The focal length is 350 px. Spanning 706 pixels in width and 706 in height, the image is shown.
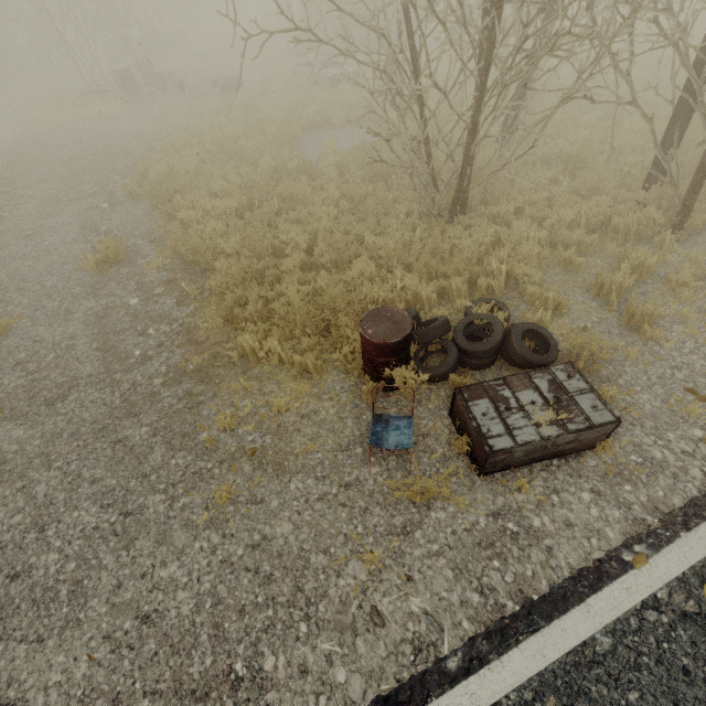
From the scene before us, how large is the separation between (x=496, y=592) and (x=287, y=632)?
1.71 m

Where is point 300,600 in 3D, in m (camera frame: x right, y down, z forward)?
(-0.44, 2.07, 2.95)

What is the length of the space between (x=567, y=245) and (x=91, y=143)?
1666 centimetres

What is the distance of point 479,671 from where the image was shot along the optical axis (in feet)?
8.08

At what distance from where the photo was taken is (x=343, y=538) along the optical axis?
324cm

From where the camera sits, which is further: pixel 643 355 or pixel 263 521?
pixel 643 355

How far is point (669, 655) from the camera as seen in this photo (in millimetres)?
2408

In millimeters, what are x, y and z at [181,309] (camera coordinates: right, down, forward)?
(-2950, -749, 6070)

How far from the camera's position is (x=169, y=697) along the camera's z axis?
2.61 meters

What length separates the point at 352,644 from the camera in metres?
2.71

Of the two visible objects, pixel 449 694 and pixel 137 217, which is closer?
pixel 449 694

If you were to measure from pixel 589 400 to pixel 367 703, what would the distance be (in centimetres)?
309

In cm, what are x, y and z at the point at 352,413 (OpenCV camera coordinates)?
(-1, 71, 414)

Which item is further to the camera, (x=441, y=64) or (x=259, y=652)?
(x=441, y=64)

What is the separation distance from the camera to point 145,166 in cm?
995

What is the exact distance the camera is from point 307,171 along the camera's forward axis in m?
8.83

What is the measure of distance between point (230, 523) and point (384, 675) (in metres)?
1.80

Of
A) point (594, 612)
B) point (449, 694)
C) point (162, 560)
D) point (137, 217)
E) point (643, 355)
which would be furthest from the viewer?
point (137, 217)

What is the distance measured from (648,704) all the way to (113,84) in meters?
28.1

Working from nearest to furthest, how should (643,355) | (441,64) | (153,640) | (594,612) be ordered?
(594,612) < (153,640) < (643,355) < (441,64)

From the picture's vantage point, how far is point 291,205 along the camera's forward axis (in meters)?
7.89

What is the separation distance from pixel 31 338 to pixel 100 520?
4150 millimetres

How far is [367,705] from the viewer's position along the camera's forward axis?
246cm
